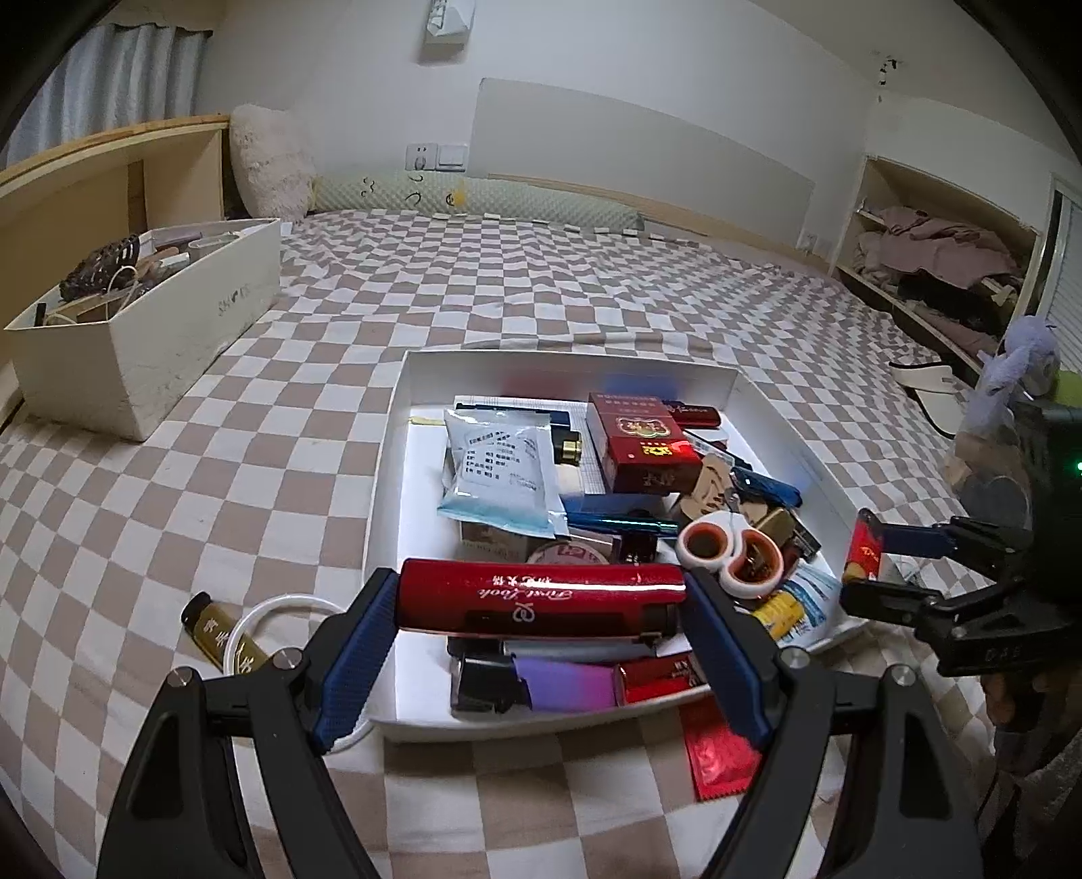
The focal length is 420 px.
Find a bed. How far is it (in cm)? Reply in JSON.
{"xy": [474, 284], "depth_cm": 54.1}
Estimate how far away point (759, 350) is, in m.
0.540
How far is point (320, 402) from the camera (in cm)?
31.2
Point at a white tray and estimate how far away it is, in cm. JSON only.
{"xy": [734, 386], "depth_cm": 37.6}
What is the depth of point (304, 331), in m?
0.391
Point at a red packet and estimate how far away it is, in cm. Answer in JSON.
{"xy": [721, 761], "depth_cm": 14.7}
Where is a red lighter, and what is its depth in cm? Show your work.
Location: (542, 599)
Opposite edges: (539, 639), (541, 564)
Apparent size = √((541 − 539)² + (639 − 564)²) = 75 px
Physical size ≈ 1.9 cm
Distance from the camera = focal length × physical size / apparent size = 420 × 1.9 / 75 = 10.6 cm
